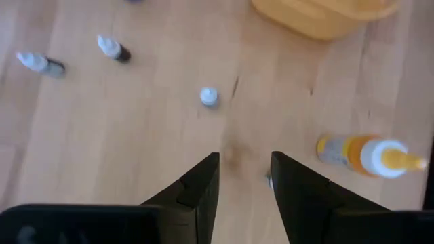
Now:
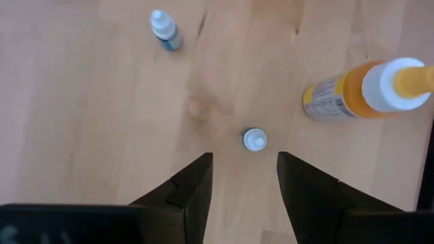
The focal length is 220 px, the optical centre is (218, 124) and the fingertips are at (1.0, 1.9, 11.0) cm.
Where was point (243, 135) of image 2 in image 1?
[268, 177]
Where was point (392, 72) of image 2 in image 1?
[381, 149]
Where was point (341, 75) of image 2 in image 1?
[346, 138]
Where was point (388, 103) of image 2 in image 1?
[376, 169]
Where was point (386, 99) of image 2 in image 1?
[374, 166]
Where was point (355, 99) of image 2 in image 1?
[355, 161]
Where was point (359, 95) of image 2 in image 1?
[358, 159]
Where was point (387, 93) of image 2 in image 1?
[376, 163]
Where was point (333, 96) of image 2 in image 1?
[340, 155]
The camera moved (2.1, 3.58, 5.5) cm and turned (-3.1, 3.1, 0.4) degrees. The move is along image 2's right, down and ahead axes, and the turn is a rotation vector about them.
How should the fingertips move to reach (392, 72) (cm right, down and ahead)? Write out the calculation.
Same point in image 1: (381, 149)
Lens distortion: small
Corrected for the turn = (381, 149) rotated by (3.1, -3.1, -0.4) degrees = (363, 135)
Disparity in y = 135 - 72 = 63 px
Pixels from centre = 135 - 124 = 11 px
Depth = (focal length · move down - pixels from centre · move ahead) / disparity = (220 · 3.58 - 11 · 5.5) / 63 = (787.6 - 60.5) / 63 = 727.1 / 63 = 11.5 cm
Right of the camera = (x - centre x) · depth / focal length = (392 - 218) · 11.5 / 220 = 9.1 cm
Down from the camera = (y - centre y) · depth / focal length = (72 - 124) · 11.5 / 220 = -2.7 cm
Offset = (right, down, depth) - fingertips = (9.1, -2.7, 11.5) - (1.0, 1.9, 11.0) = (8.1, -4.6, 0.5) cm
Would the fingertips close on that exact spot? no
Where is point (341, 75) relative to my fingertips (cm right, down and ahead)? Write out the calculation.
Same point in image 1: (346, 138)
Lens distortion: small
Corrected for the turn = (346, 138) rotated by (3.1, -3.1, -0.4) degrees = (330, 125)
Disparity in y = 125 - 75 = 50 px
Pixels from centre = 125 - 124 = 1 px
Depth = (focal length · move down - pixels from centre · move ahead) / disparity = (220 · 3.58 - 1 · 5.5) / 50 = (787.6 - 5.5) / 50 = 782.1 / 50 = 15.6 cm
Right of the camera = (x - centre x) · depth / focal length = (341 - 218) · 15.6 / 220 = 8.7 cm
Down from the camera = (y - centre y) · depth / focal length = (75 - 124) · 15.6 / 220 = -3.5 cm
Offset = (right, down, depth) - fingertips = (8.7, -3.5, 15.6) - (1.0, 1.9, 11.0) = (7.7, -5.4, 4.6) cm
Would the fingertips close on that exact spot? no
